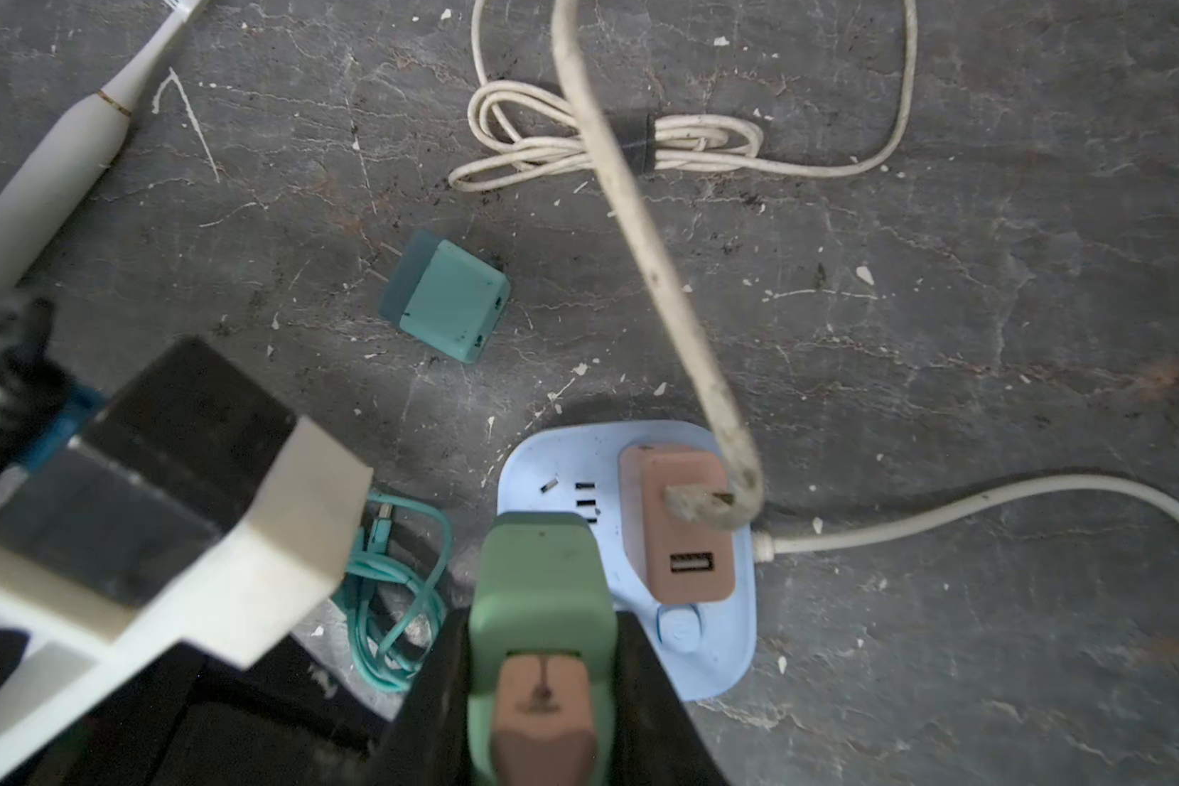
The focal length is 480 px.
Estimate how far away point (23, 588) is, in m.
0.069
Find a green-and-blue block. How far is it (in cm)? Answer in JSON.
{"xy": [445, 295], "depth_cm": 20.4}
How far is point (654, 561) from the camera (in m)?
0.146
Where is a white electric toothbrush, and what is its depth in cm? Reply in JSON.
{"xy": [5, 242], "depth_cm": 23.9}
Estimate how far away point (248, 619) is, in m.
0.079
